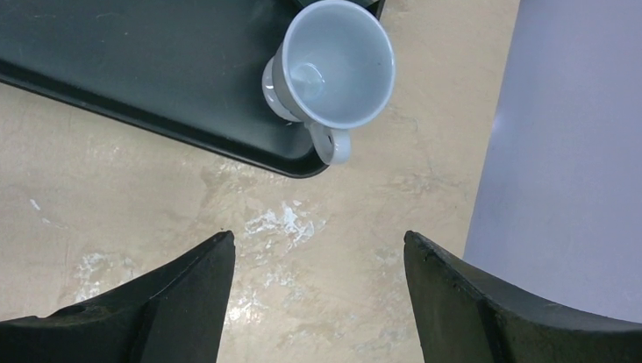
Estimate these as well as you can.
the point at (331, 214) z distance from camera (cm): 37
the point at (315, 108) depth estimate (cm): 33
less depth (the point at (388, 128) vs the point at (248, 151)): point at (248, 151)
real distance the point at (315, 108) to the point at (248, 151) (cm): 7
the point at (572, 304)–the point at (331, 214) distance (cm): 24
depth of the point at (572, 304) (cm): 35
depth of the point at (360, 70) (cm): 30
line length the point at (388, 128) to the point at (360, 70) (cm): 11
